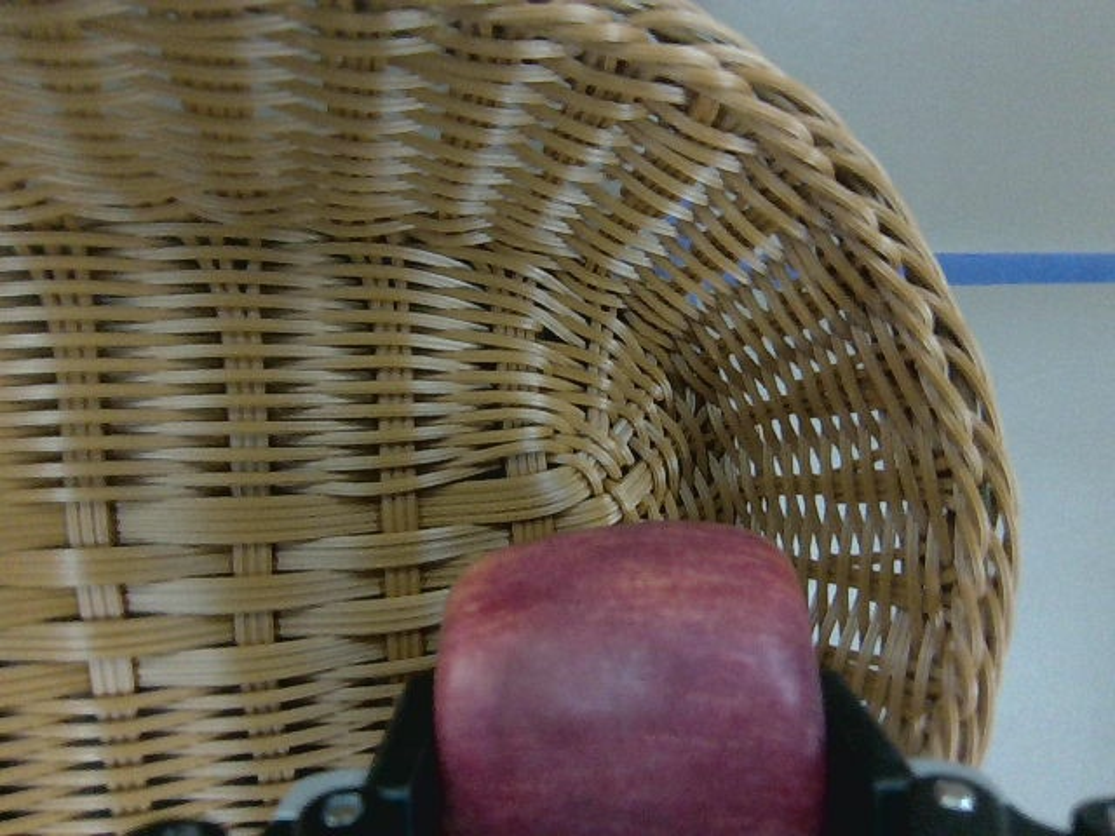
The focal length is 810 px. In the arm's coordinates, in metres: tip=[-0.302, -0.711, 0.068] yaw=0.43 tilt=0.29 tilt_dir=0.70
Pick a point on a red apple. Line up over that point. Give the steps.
Red apple: pixel (629, 680)
Going straight down, the gripper lands at: (622, 715)
Gap right in the picture ~ -0.010 m
Gap up in the picture ~ 0.018 m
Picture right, in the arm's axes = (cos(yaw), sin(yaw)) = (cos(0.43), sin(0.43)) = (0.909, 0.417)
Picture up, in the arm's axes = (-sin(yaw), cos(yaw)) = (-0.417, 0.909)
Move = gap right * picture right + gap up * picture up = -0.010 * (0.909, 0.417) + 0.018 * (-0.417, 0.909) = (-0.017, 0.012) m
Goal = tip + move = (-0.302, -0.711) + (-0.017, 0.012) = (-0.319, -0.699) m
Distance to move = sqrt((-0.017)**2 + 0.012**2) = 0.021 m
Already lined up (within 0.02 m)? 0.021 >= 0.02, so no
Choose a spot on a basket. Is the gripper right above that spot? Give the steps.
Basket: pixel (389, 291)
Going straight down, the gripper lands at: (622, 715)
Gap right in the picture ~ -0.040 m
Gap up in the picture ~ 0.090 m
Picture right, in the arm's axes = (cos(yaw), sin(yaw)) = (cos(0.43), sin(0.43)) = (0.909, 0.417)
Picture up, in the arm's axes = (-sin(yaw), cos(yaw)) = (-0.417, 0.909)
Move = gap right * picture right + gap up * picture up = -0.040 * (0.909, 0.417) + 0.090 * (-0.417, 0.909) = (-0.074, 0.065) m
Goal = tip + move = (-0.302, -0.711) + (-0.074, 0.065) = (-0.376, -0.646) m
Distance to move = sqrt((-0.074)**2 + 0.065**2) = 0.098 m
Lined up (within 0.02 m)? 0.098 >= 0.02, so no
